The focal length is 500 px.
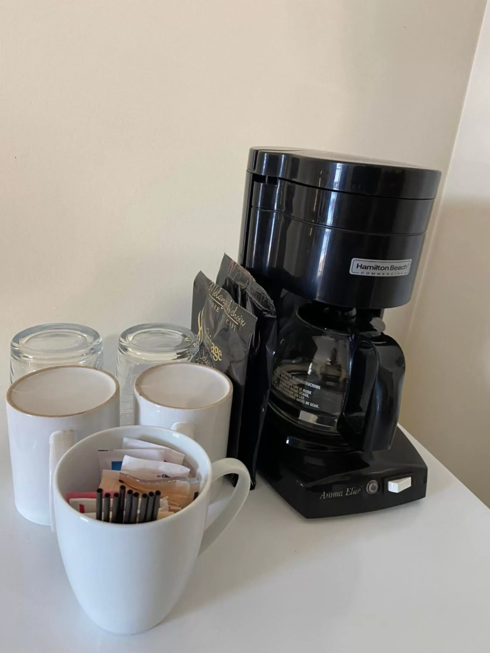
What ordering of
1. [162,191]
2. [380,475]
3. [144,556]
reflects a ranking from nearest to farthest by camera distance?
[144,556] < [380,475] < [162,191]

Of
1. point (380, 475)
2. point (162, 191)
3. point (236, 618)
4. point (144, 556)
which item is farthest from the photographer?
point (162, 191)

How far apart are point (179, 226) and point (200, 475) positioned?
400 mm

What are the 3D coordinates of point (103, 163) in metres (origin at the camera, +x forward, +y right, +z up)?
(0.66, -0.19, 0.21)

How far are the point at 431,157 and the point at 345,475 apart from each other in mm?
578

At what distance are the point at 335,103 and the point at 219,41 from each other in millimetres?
195

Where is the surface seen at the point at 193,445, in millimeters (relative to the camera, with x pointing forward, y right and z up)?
(454, -46, -108)

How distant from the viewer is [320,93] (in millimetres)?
737

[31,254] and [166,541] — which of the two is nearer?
[166,541]

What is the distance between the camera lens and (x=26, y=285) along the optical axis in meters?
0.68

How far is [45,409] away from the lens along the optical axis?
0.53m

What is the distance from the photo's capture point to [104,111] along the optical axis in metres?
0.64

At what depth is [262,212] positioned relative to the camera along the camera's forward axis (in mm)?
592

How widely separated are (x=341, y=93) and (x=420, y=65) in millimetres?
143

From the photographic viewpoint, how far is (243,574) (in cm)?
49

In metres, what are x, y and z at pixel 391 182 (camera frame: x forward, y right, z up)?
(0.50, 0.15, 0.14)

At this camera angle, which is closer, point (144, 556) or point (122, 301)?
point (144, 556)

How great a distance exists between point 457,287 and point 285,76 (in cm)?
48

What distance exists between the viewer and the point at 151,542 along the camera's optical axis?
1.22ft

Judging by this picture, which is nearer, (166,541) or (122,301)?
(166,541)

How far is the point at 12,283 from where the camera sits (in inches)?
26.5

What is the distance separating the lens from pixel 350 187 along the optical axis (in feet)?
1.65

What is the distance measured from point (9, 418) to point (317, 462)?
336 millimetres
